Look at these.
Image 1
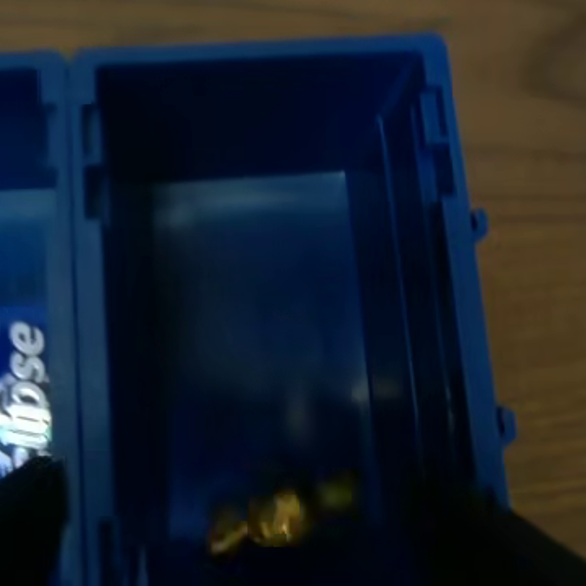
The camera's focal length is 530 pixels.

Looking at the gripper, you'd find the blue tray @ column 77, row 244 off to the left in this shot.
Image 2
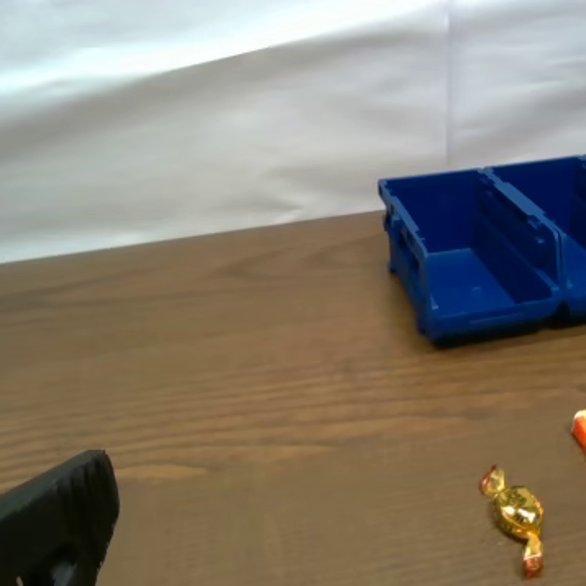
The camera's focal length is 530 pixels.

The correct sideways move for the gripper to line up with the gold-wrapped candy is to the right.
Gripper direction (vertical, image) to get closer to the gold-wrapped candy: down.
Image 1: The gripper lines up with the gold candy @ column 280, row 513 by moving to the right.
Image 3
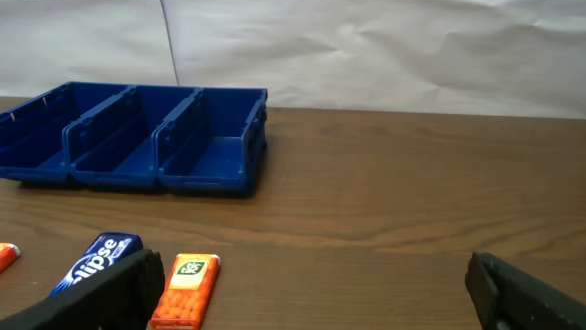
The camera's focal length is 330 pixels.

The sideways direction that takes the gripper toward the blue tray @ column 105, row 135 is left.
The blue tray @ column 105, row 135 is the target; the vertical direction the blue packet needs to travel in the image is up.
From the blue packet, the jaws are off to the right as seen in the photo.
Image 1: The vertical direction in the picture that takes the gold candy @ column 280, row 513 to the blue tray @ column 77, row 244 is up.
